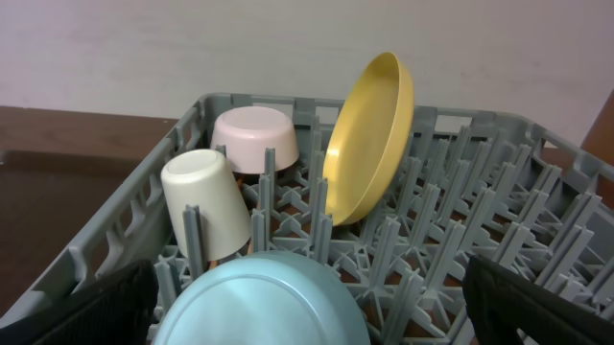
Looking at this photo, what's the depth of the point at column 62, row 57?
56.5cm

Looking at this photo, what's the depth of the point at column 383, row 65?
32.6cm

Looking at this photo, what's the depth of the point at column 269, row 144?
36.5cm

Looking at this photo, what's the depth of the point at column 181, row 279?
27.4cm

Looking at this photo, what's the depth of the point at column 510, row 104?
59.1cm

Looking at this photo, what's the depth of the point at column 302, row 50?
55.2cm

